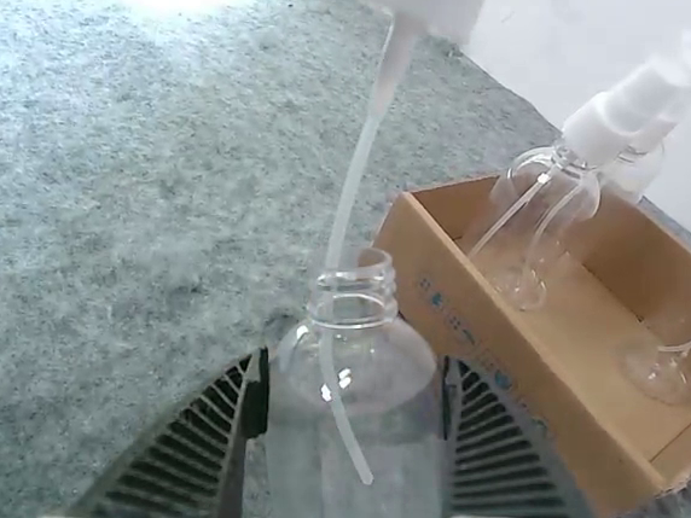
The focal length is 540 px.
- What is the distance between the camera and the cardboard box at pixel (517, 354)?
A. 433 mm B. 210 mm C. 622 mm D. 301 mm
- B.
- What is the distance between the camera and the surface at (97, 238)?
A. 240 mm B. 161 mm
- A.
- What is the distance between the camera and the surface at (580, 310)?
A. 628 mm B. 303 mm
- B.
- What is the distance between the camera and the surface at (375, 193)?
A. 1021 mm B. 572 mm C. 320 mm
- C.
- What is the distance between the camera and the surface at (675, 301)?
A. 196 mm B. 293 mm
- B.
